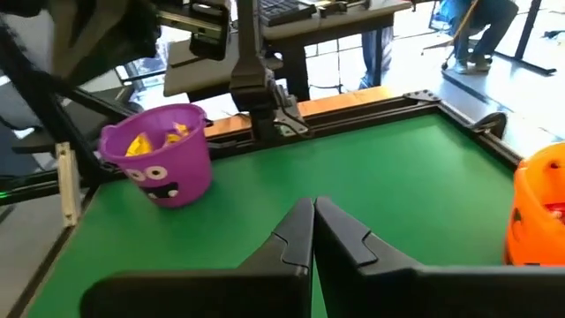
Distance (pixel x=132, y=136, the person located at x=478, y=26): 302.3 cm
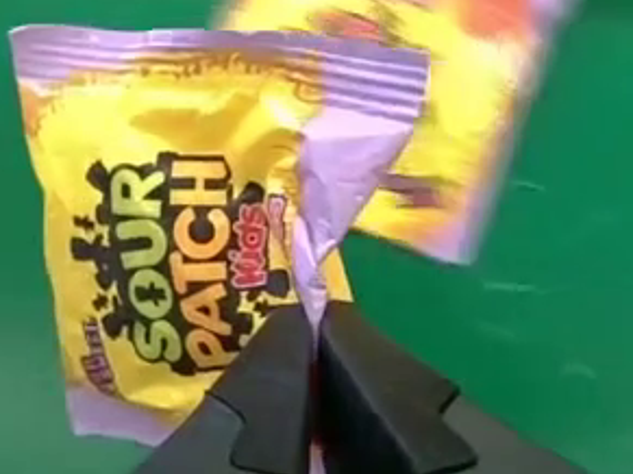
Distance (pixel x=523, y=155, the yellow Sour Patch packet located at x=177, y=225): 9.8 cm
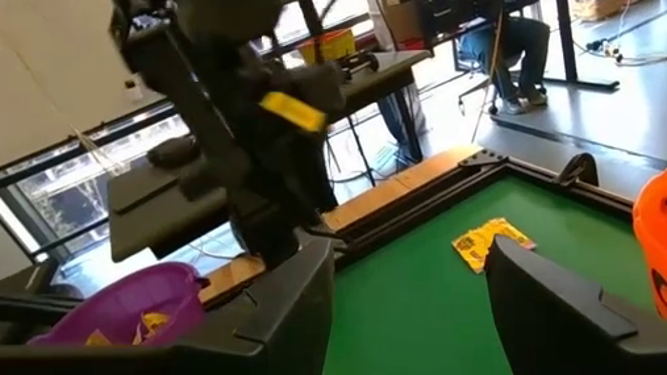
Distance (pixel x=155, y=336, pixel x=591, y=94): 325.0 cm
